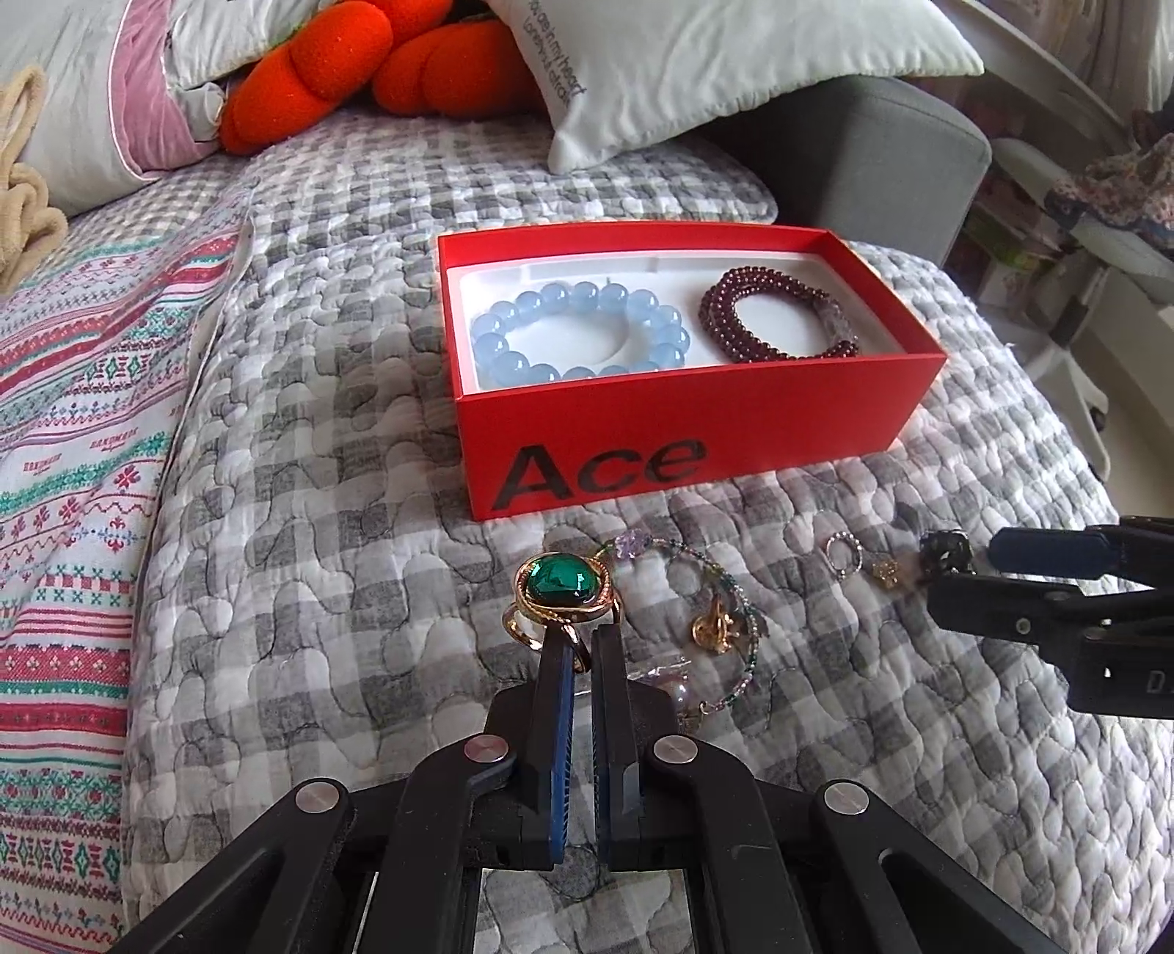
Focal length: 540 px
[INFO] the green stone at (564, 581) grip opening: 17 mm
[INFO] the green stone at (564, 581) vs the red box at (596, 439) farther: The red box
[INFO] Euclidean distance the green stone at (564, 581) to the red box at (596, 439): 56 mm
